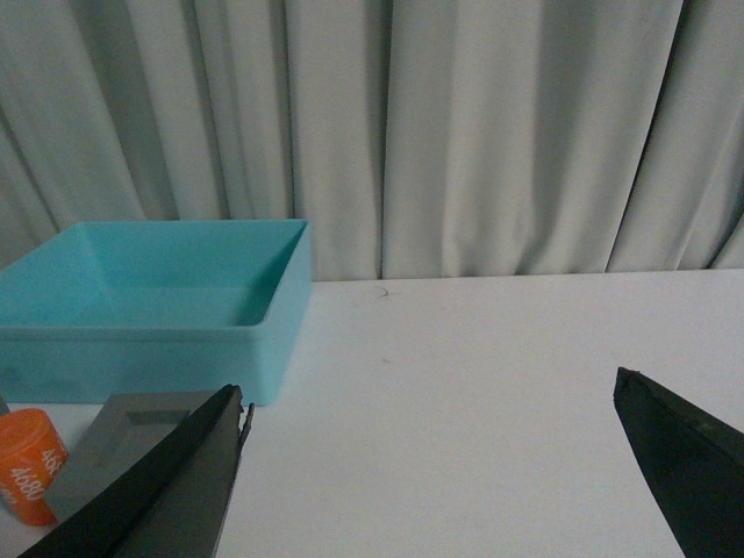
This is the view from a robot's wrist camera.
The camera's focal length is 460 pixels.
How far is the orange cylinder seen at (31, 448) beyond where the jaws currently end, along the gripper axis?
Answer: 14.5 cm more.
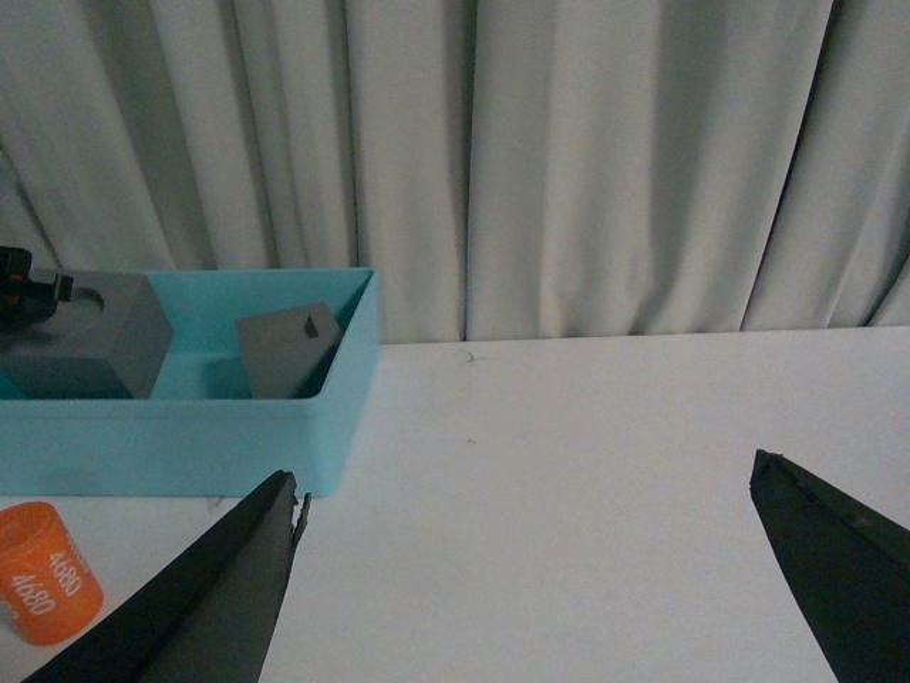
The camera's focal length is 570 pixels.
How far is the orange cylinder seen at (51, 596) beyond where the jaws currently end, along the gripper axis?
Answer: 13.9 cm more.
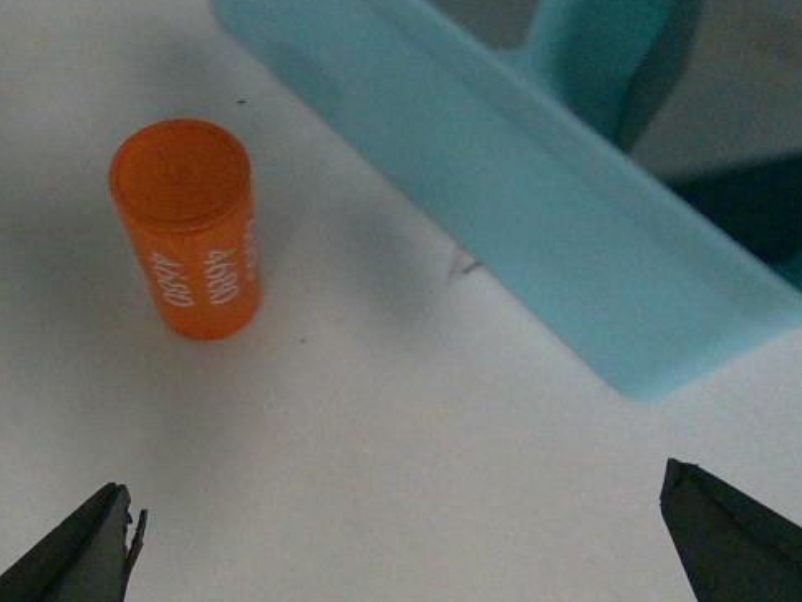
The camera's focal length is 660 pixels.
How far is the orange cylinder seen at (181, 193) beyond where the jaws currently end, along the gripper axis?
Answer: 12.8 cm more.
